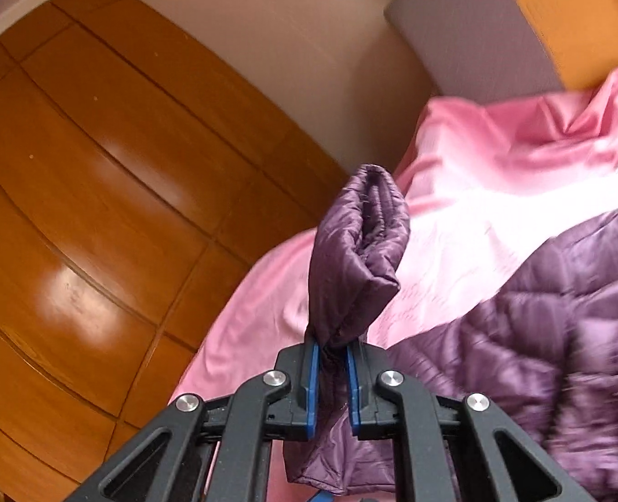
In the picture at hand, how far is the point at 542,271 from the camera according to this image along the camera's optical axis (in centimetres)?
17.0

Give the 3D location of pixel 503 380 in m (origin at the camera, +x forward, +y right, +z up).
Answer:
(0.155, 0.139, -0.094)

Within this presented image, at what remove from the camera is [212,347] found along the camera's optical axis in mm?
646

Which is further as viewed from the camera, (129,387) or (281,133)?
(281,133)

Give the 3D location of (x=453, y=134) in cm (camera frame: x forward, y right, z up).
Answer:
(60.4, 35.6, 29.4)

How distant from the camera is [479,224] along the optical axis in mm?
293

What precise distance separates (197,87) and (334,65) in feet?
2.105

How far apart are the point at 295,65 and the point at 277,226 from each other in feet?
2.571

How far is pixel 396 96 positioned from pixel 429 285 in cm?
106.1

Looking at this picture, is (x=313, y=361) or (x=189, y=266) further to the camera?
(x=189, y=266)

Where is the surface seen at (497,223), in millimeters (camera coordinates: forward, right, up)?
(271, 212, 32)

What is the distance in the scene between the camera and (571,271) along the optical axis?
149 mm

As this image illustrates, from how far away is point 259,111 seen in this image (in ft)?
4.294

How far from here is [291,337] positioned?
45.3 cm

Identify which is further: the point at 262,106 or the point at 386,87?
the point at 262,106

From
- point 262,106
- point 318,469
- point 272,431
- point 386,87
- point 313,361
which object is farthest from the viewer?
point 262,106

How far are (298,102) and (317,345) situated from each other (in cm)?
147.2

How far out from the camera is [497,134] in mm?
606

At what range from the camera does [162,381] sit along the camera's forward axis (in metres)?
0.861

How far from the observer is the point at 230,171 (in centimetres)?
118.1

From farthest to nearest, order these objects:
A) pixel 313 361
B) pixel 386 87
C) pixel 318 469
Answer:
pixel 386 87 > pixel 318 469 > pixel 313 361

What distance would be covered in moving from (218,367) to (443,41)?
3.450 ft

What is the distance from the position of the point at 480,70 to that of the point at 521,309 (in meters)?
0.761
